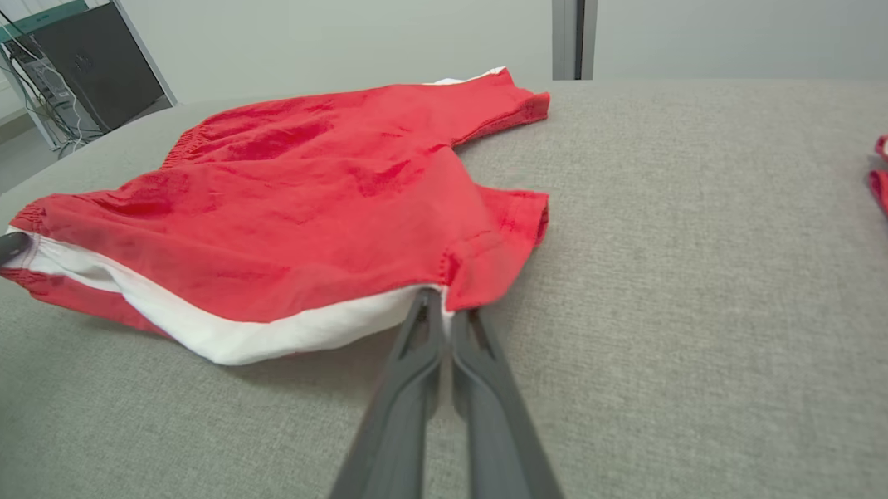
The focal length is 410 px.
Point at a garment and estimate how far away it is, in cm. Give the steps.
Pixel: (260, 251)
Endpoints: (4, 277), (494, 190)
Size in pixels = √((494 − 4)² + (277 − 190)²) = 498 px
Actual size ≈ 27.2 cm
Distance = focal length × actual size ÷ size in pixels = 410 × 27.2 ÷ 498 = 22.4 cm
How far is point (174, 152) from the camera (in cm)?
32.4
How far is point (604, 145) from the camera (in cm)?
26.8
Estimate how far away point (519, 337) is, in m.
0.173
